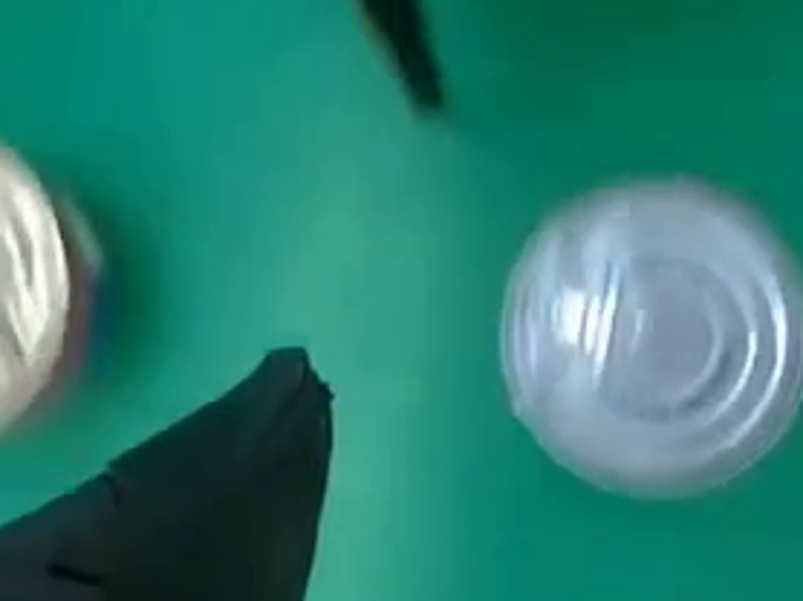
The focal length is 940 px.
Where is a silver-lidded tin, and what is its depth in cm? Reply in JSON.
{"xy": [662, 336], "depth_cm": 25.8}
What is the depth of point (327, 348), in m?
0.291
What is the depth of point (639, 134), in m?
0.306
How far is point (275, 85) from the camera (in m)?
0.309
